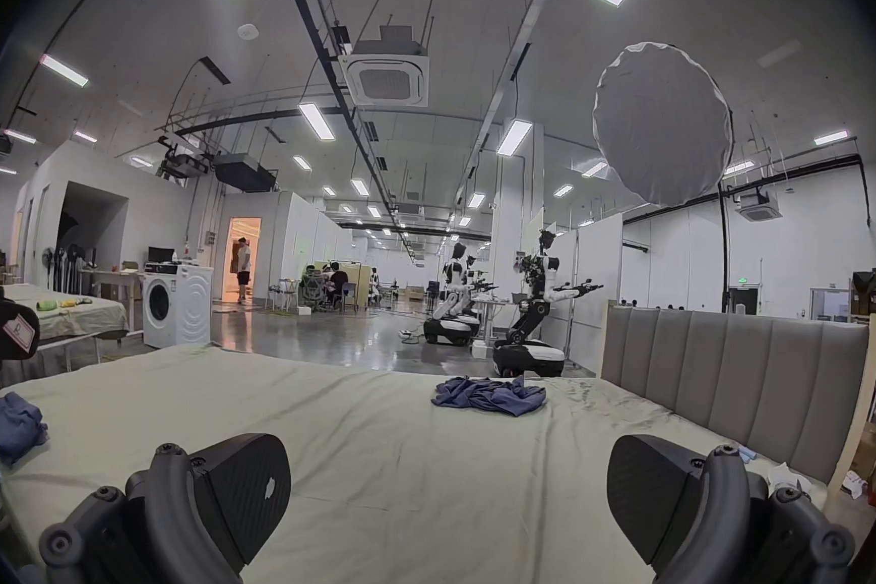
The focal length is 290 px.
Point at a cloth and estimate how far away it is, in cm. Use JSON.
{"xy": [513, 399], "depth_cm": 81.8}
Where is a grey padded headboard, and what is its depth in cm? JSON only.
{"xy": [687, 358], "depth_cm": 71.9}
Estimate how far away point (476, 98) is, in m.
5.446
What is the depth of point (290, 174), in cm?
710.4
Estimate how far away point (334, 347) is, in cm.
354.7
